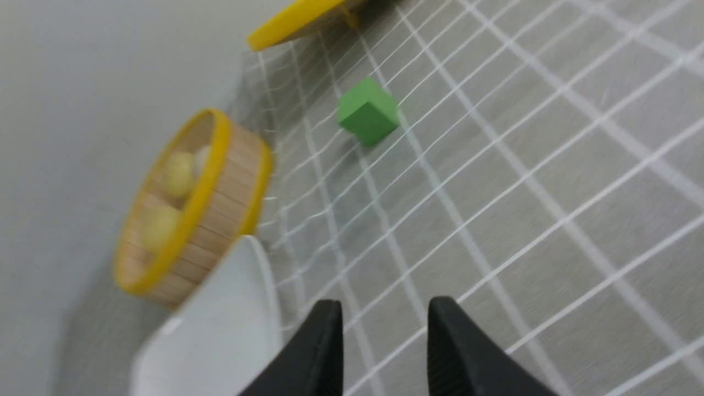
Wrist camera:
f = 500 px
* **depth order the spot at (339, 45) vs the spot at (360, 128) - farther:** the spot at (339, 45)
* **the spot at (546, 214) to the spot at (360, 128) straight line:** 7 inches
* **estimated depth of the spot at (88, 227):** 33 inches
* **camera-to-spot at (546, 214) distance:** 10 inches
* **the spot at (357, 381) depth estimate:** 12 inches
